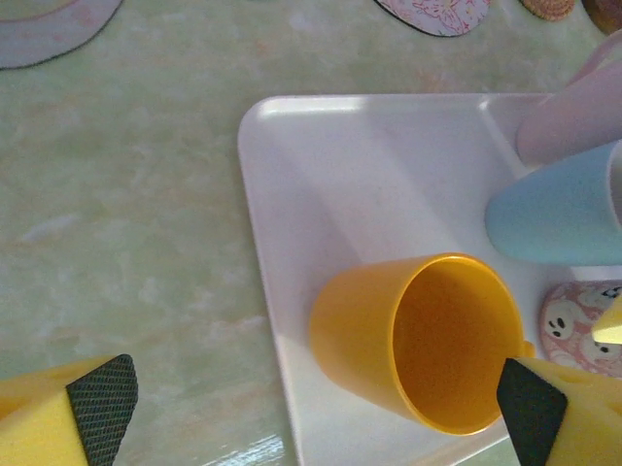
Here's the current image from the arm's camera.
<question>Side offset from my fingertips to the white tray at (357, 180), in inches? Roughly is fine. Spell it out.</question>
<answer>Right one inch.</answer>
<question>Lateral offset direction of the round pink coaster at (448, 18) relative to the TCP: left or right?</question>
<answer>Right.</answer>
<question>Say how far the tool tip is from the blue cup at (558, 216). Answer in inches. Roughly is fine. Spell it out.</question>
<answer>Nine inches.</answer>
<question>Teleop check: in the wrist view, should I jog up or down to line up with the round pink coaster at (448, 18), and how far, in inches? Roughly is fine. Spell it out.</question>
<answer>Up three inches.</answer>
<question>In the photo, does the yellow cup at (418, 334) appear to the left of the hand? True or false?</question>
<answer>False.</answer>
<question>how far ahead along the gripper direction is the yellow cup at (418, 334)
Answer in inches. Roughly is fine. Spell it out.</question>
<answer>Five inches.</answer>
